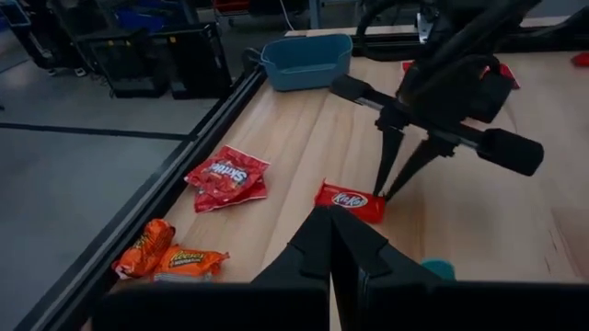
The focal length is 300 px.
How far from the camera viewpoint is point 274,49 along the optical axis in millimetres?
555

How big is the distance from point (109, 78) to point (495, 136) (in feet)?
10.556

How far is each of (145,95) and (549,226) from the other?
303.1 cm

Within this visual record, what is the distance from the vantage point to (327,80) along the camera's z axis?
0.504 m

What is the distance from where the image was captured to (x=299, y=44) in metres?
0.559

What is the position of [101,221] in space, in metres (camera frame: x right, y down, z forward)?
(-1.026, 0.279, 1.556)

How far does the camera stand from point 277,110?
482 millimetres

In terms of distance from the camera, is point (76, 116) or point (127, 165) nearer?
point (127, 165)

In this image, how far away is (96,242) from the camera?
1.451 m

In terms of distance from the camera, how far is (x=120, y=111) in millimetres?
2535

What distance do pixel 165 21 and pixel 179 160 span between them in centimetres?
306.8

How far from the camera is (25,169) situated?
203.3 cm

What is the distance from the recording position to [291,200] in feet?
1.080

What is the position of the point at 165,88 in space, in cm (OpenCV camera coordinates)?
(-120.7, -73.1, 272.9)

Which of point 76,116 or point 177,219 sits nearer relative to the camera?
point 177,219

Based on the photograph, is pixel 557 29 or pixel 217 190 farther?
pixel 557 29

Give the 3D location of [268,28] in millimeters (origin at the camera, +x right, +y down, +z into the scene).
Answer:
(-324, -1605, 3420)

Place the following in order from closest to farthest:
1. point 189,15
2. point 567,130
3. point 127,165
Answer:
point 567,130
point 127,165
point 189,15

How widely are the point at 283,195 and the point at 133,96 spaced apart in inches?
115.75

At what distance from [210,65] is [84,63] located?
1.981m

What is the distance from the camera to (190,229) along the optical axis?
317 mm

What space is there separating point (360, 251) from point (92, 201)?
2012 millimetres

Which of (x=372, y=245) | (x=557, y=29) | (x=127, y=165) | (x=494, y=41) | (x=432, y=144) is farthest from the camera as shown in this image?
(x=127, y=165)
